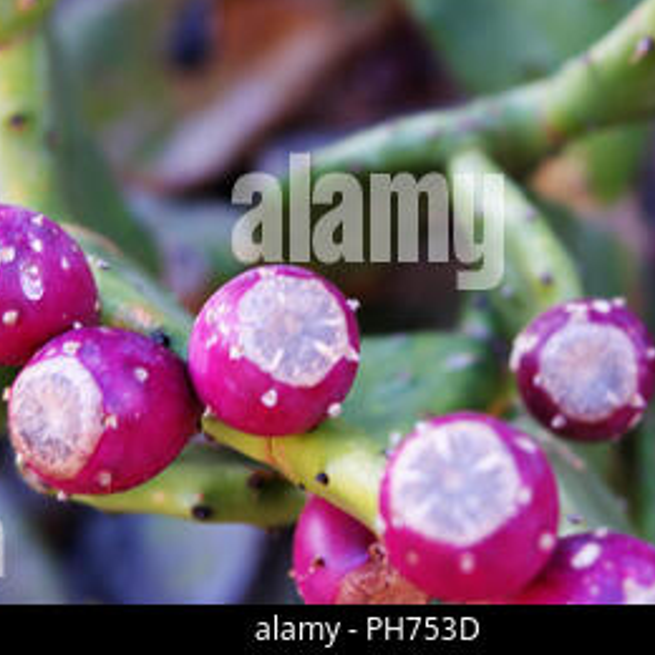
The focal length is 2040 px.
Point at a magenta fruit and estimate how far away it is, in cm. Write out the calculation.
Location: (99, 411)
Endpoints: (11, 434), (187, 389)
Span in the image = √((187 − 11)² + (434 − 389)²) = 182 px
Real span ≈ 3.8 cm
Distance from the camera = focal length × real span / span in the image = 2040 × 3.8 / 182 = 42.6 cm
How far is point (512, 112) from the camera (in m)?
0.608
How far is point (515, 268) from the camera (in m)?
0.557
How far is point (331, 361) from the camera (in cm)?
42.7
